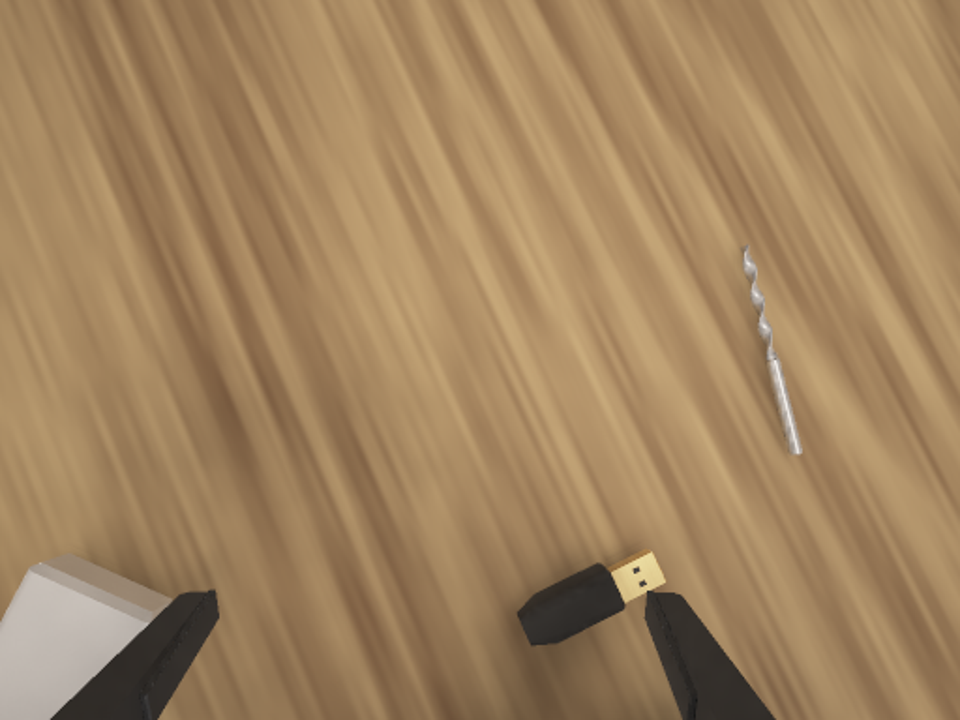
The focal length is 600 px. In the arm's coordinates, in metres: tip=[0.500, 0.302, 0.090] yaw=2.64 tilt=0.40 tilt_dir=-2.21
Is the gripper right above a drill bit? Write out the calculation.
Drill bit: at (771, 359)
Going straight down, the gripper lands at: (434, 565)
Offset right in the picture ≈ 0.090 m
Offset up in the picture ≈ 0.054 m
Picture right, in the arm's axes = (cos(yaw), sin(yaw)) = (cos(2.64), sin(2.64)) = (-0.877, 0.481)
Picture up, in the arm's axes = (-sin(yaw), cos(yaw)) = (-0.481, -0.877)
Move = offset right · picture right + offset up · picture up = 0.090 · (-0.877, 0.481) + 0.054 · (-0.481, -0.877) = (-0.105, -0.004) m
Target = tip + move = (0.500, 0.302) + (-0.105, -0.004) = (0.395, 0.298) m
Distance to move = √((-0.105)² + (-0.004)²) = 0.105 m
Lined up (within 0.02 m)? 0.105 ≥ 0.02, so no
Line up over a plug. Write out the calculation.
Plug: at (587, 599)
Going straight down, the gripper lands at: (434, 565)
Offset right in the picture ≈ 0.036 m
Offset up in the picture ≈ -0.006 m
Picture right, in the arm's axes = (cos(yaw), sin(yaw)) = (cos(2.64), sin(2.64)) = (-0.877, 0.481)
Picture up, in the arm's axes = (-sin(yaw), cos(yaw)) = (-0.481, -0.877)
Move = offset right · picture right + offset up · picture up = 0.036 · (-0.877, 0.481) + (-0.006) · (-0.481, -0.877) = (-0.029, 0.023) m
Target = tip + move = (0.500, 0.302) + (-0.029, 0.023) = (0.471, 0.325) m
Distance to move = √((-0.029)² + 0.023²) = 0.037 m
Lined up before the move (within 0.02 m)? 0.037 ≥ 0.02, so no
